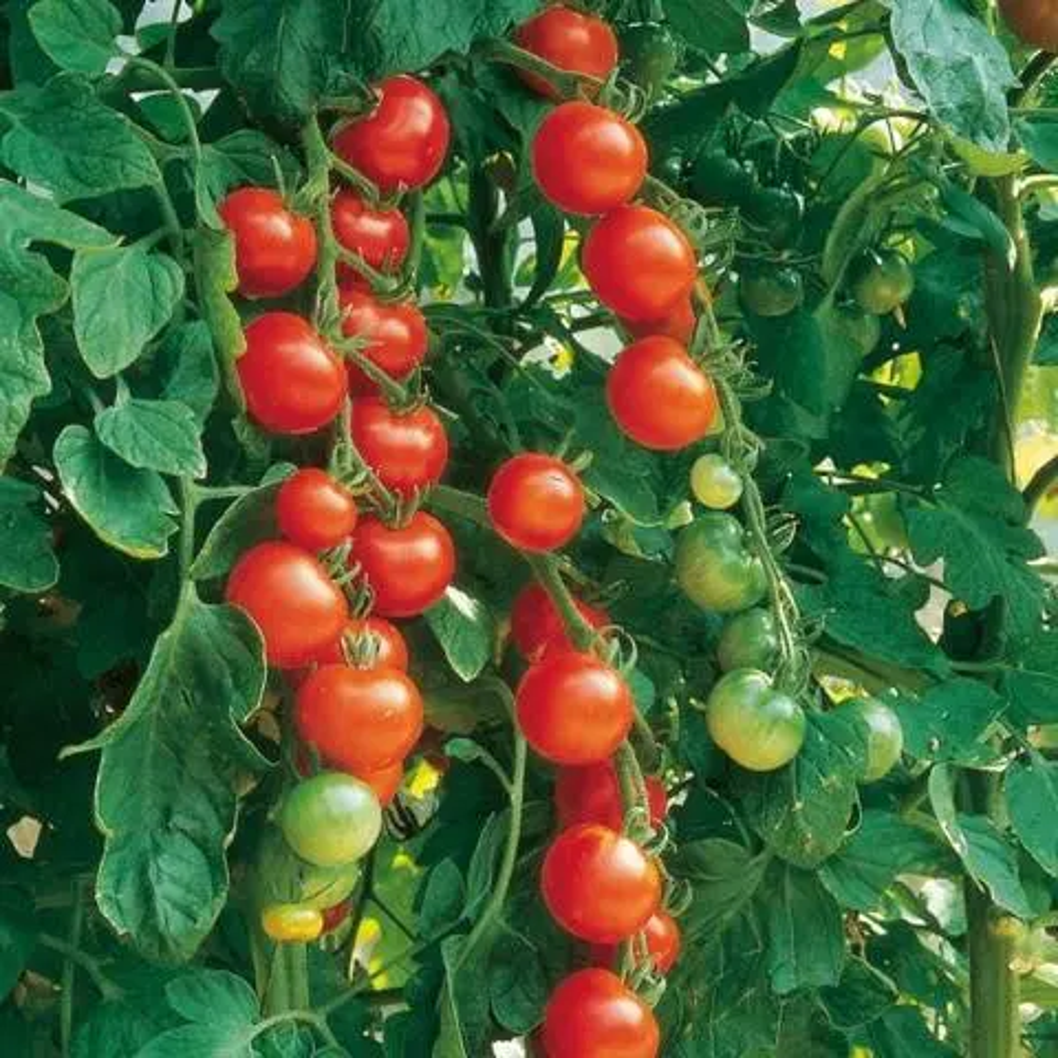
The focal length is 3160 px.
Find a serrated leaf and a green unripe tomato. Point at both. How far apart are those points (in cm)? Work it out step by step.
Serrated leaf: pixel (115, 494), depth ≈ 75.8 cm
Green unripe tomato: pixel (331, 818), depth ≈ 77.3 cm
Gap in the image plane ≈ 9.4 cm
Depth gap = 77.3 - 75.8 = 1.5 cm
Distance = √(gap in the image plane² + depth gap²) = √(9.4² + 1.5²) = 9.5 cm
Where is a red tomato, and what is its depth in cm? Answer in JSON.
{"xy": [360, 717], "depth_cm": 77.4}
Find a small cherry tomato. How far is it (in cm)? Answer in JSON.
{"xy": [289, 375], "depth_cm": 77.5}
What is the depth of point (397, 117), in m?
0.828
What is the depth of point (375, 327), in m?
0.809
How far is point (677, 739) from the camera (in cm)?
90.4
